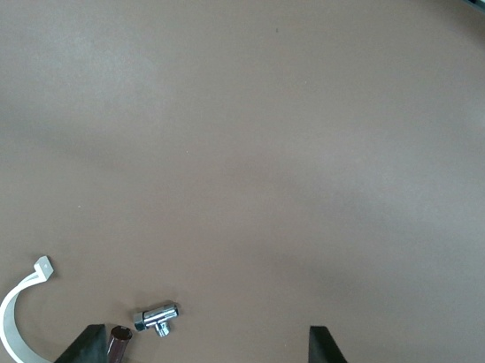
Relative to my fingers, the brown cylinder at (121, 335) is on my left.
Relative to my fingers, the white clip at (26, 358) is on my left.
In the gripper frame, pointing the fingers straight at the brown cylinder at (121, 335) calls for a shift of 13.7 cm left and 12.7 cm down.
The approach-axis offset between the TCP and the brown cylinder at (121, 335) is 29.0 cm.
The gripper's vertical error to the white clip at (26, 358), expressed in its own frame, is 16.2 cm down.
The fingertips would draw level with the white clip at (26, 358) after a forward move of 29.4 cm.
